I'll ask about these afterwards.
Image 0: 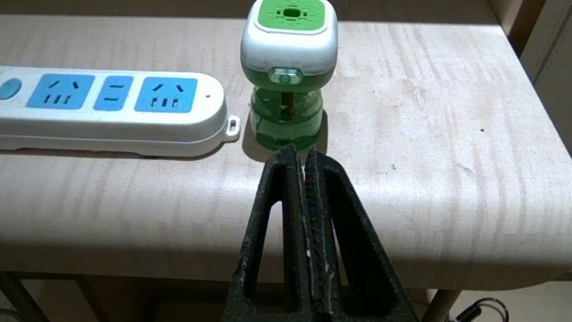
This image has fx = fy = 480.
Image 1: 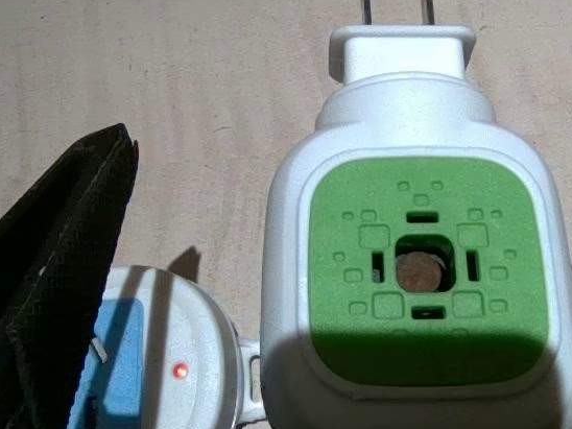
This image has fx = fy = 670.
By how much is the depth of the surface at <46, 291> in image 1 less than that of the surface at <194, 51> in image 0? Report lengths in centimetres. 30.7 cm
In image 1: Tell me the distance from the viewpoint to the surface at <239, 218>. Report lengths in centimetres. 19.7 cm
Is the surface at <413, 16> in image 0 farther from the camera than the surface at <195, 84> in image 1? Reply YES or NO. YES
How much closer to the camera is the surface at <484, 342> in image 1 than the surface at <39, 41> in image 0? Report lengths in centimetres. 30.2 cm
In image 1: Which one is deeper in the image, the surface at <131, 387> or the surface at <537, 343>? the surface at <131, 387>
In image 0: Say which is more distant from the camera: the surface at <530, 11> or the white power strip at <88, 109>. the surface at <530, 11>
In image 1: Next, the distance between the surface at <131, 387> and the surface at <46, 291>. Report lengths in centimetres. 7.9 cm
